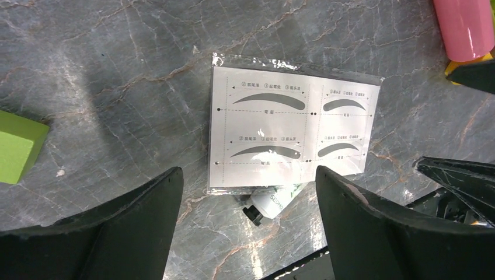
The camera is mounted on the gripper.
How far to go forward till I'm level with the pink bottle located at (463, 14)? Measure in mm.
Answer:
123 mm
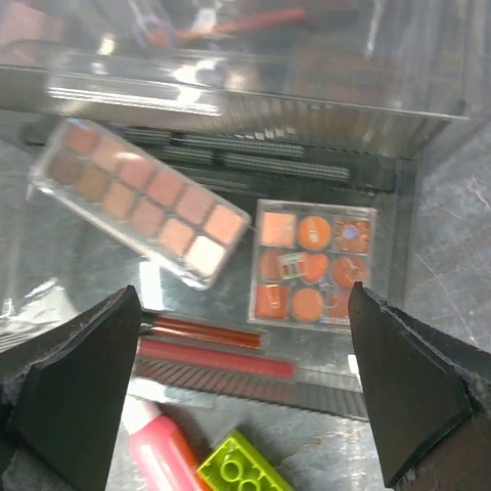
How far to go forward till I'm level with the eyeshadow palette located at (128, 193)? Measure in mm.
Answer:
112 mm
